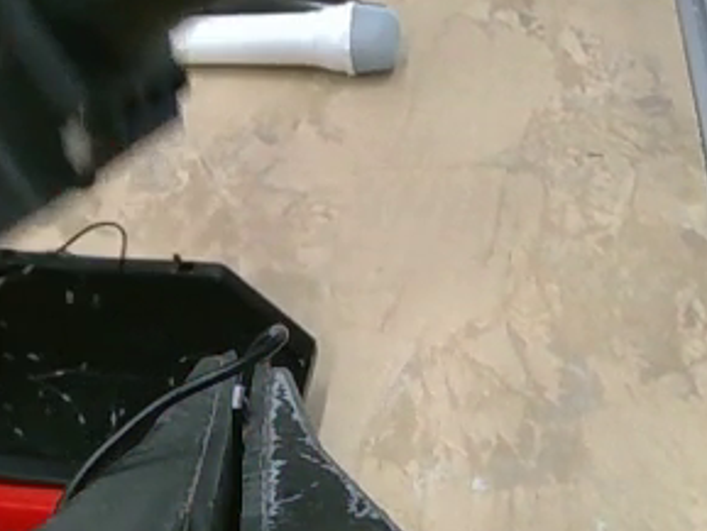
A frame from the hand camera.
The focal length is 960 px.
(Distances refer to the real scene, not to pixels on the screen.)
the spot at pixel (59, 483) ↔ the spot at pixel (402, 11) distance ... 482 millimetres
the spot at pixel (319, 280) ↔ the spot at pixel (453, 441) distance ... 125 millimetres
the spot at pixel (326, 473) ↔ the spot at pixel (157, 243) distance ... 470 millimetres
the spot at pixel (319, 280) depth from viewpoint ... 528 millimetres
camera range gap the spot at pixel (157, 243) over the spot at pixel (59, 483) ... 203 millimetres
larger camera distance the spot at pixel (324, 319) or the spot at pixel (402, 11) ... The spot at pixel (402, 11)
estimated depth of the spot at pixel (453, 441) ... 451 millimetres
